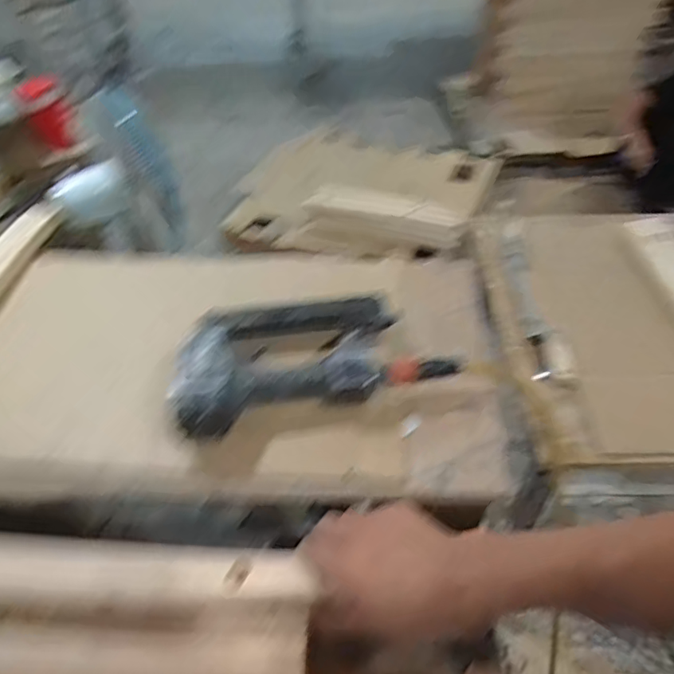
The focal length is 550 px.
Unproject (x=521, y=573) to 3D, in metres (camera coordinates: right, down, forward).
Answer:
(0.133, 0.170, 0.400)

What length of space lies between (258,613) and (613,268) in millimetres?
906

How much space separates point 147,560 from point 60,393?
0.624 feet

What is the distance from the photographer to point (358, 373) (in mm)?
536

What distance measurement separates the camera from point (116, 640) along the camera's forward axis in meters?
0.498

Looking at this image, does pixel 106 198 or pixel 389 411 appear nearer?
pixel 389 411

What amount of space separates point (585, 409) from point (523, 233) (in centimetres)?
41.3

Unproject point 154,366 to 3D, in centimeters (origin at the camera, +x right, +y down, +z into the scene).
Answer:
(-19.8, 3.1, 60.0)

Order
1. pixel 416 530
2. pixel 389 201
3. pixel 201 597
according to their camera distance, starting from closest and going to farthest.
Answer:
pixel 416 530
pixel 201 597
pixel 389 201

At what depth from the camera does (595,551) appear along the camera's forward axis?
0.389 meters

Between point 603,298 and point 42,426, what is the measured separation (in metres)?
0.945

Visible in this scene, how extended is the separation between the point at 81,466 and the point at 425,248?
1.825m

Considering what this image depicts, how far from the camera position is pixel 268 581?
49.3 centimetres

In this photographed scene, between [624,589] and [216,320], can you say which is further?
[216,320]

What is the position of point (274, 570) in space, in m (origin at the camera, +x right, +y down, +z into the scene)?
(-0.056, 0.209, 0.496)

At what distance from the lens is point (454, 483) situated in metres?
0.510

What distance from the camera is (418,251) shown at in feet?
7.291

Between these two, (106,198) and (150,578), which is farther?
(106,198)

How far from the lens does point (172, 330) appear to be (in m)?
0.641

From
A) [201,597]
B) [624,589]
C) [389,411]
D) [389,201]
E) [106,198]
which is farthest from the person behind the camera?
[389,201]

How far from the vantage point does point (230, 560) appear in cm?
50.6

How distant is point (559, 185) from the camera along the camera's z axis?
253.1 centimetres

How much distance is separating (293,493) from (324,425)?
0.074 meters
